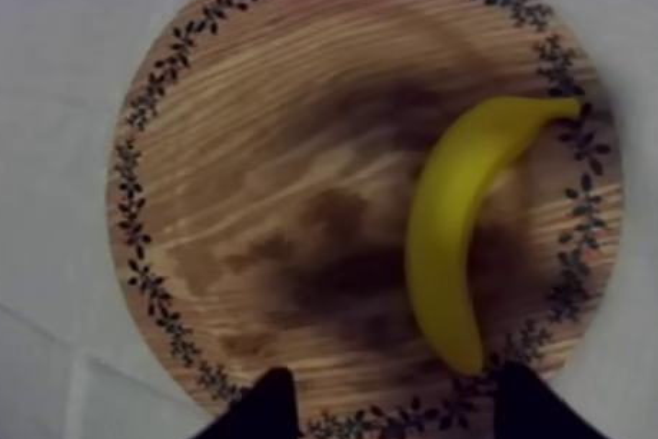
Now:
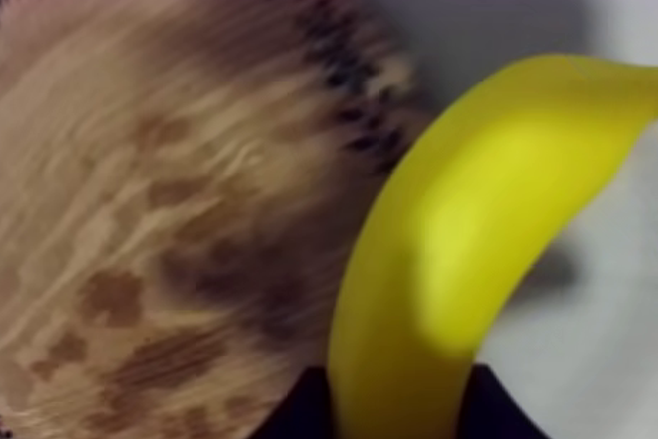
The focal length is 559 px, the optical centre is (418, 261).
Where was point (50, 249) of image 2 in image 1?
[286, 163]
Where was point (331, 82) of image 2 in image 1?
[553, 92]
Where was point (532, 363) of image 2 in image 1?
[648, 329]
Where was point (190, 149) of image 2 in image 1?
[437, 114]
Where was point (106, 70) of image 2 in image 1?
[378, 41]
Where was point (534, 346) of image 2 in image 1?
[652, 316]
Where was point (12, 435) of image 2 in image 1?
[178, 317]
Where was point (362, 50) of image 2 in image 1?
[578, 76]
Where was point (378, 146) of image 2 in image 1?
[577, 143]
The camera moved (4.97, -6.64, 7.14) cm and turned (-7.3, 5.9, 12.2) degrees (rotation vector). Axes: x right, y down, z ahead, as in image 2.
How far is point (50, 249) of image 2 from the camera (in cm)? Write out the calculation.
In image 1: (286, 163)
Lens distortion: too large to triangulate
Depth: about 21.3 cm
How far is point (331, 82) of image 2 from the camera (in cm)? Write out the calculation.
In image 1: (553, 92)
Lens distortion: too large to triangulate
Depth: about 19.1 cm
